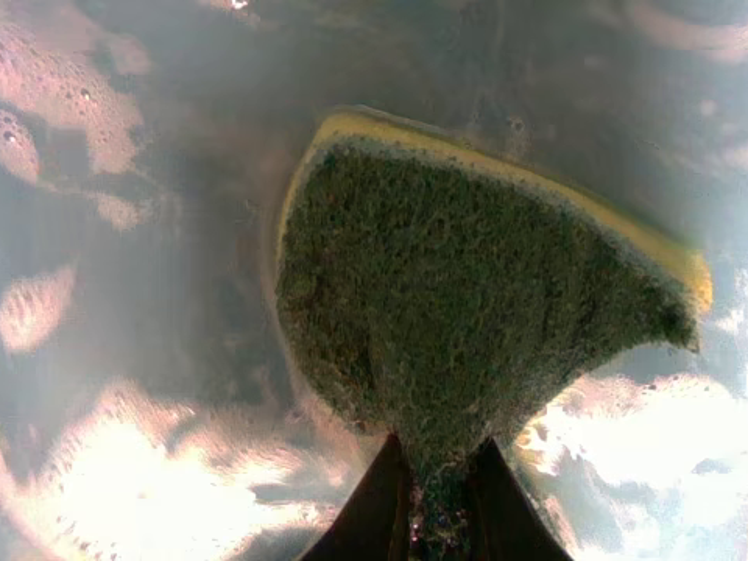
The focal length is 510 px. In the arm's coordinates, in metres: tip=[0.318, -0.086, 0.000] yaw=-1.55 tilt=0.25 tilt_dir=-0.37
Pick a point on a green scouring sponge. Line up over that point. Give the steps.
Green scouring sponge: pixel (471, 281)
Where the gripper would land: (432, 460)
Error right in the image ≈ 0.006 m
Error up in the image ≈ 0.036 m
Image right, in the arm's axes = (cos(yaw), sin(yaw)) = (cos(-1.55), sin(-1.55)) = (0.021, -1.000)
Image up, in the arm's axes = (-sin(yaw), cos(yaw)) = (1.000, 0.021)
Move = error right * image right + error up * image up = 0.006 * (0.021, -1.000) + 0.036 * (1.000, 0.021) = (0.036, -0.005) m
Goal = tip + move = (0.318, -0.086) + (0.036, -0.005) = (0.354, -0.091) m
Length of the move = sqrt(0.036^2 + (-0.005)^2) = 0.036 m
Lined up before moving (within 0.02 m)? 0.036 >= 0.02, so no
